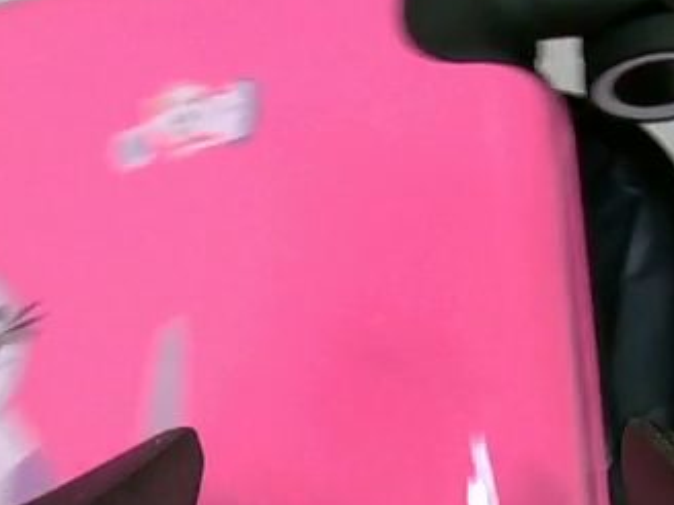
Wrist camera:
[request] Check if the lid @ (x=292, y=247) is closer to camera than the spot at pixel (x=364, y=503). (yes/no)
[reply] No.
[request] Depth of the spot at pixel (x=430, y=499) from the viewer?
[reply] The photo places the spot at pixel (x=430, y=499) at a depth of 19.2 centimetres.
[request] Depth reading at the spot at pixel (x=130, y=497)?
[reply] The z-distance from the camera to the spot at pixel (x=130, y=497) is 11.4 centimetres.
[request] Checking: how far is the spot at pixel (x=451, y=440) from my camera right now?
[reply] The spot at pixel (x=451, y=440) appears at a camera distance of 19.6 centimetres.
